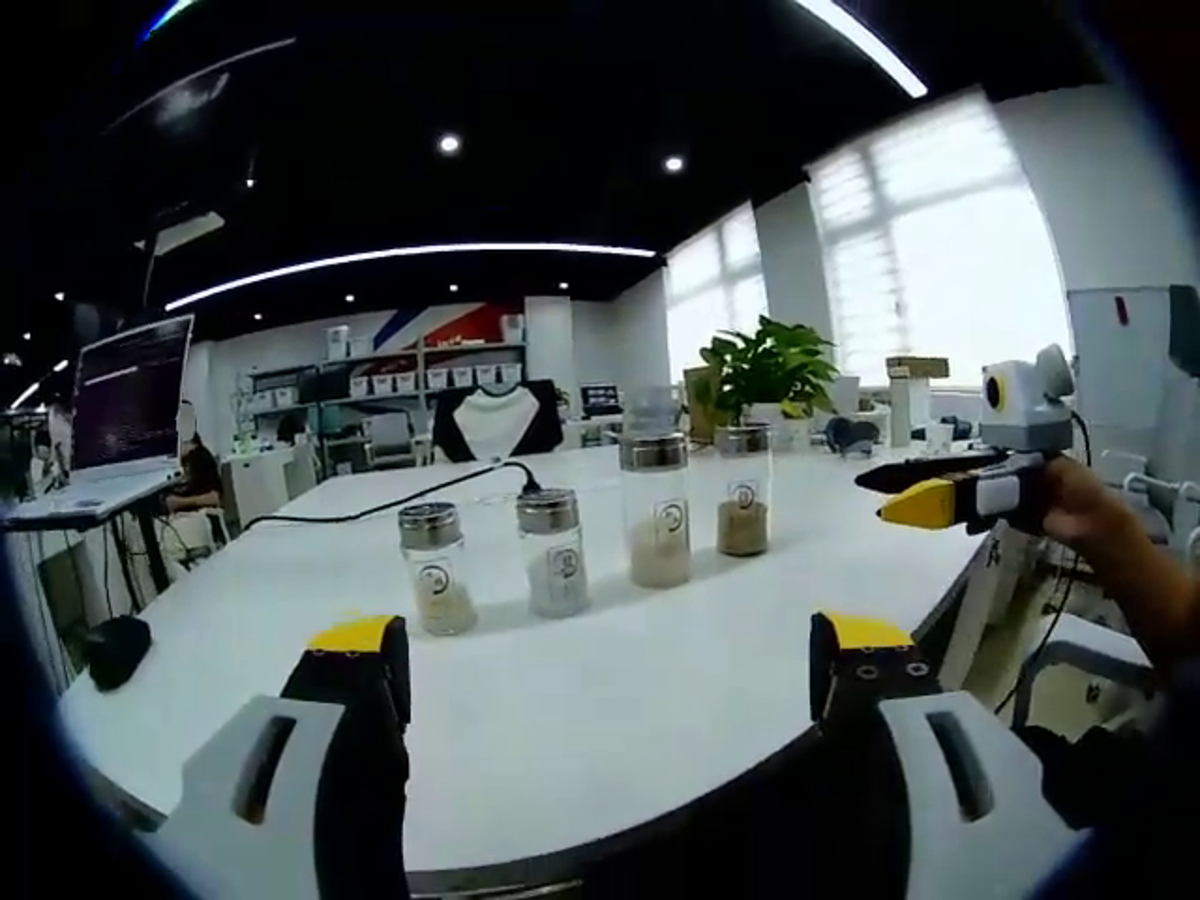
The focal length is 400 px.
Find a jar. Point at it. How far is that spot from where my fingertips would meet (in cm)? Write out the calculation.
Where the fingertips would meet: at (605, 598), depth ≈ 12.4 cm
Jar: at (657, 524), depth ≈ 30.4 cm
Ahead = object depth − fingertip depth = 30.4 − 12.4 = 18.0 cm
Right of the fingertips ≈ 3.7 cm
Down from the fingertips ≈ 1.0 cm
Straight-line distance = √(ahead² + right² + down²) = √(18.0² + 3.7² + 1.0²) = 18.4 cm
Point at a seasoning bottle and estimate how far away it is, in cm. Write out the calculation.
Pixel: (548, 514)
Edges: (526, 557), (581, 549)
Size in the image = √((581 − 526)² + (557 − 549)²) = 56 px
Real size ≈ 4.0 cm
Distance = focal length × real size / size in the image = 400 × 4.0 / 56 = 28.6 cm
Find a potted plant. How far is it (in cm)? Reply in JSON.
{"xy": [773, 374], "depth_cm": 93.9}
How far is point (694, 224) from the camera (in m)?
3.65
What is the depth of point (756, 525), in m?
0.35
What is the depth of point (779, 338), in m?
0.95
